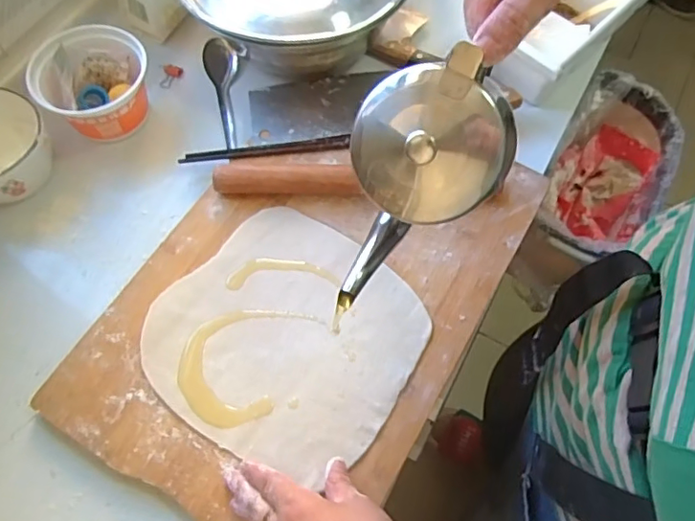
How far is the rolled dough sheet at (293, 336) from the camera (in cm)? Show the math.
Opposite edges: (164, 289), (378, 432)
Actual size ≈ 23.2 cm
Apparent size = √((378 − 164)² + (432 − 289)²) = 257 px
Focal length ≈ 540 px
Depth = focal length × actual size ÷ apparent size = 540 × 23.2 ÷ 257 = 48.7 cm
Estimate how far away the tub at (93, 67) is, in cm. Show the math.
Opposite edges: (25, 81), (145, 81)
Actual size ≈ 12.7 cm
Apparent size = 145 − 25 = 120 px
Depth = focal length × actual size ÷ apparent size = 540 × 12.7 ÷ 120 = 57.1 cm
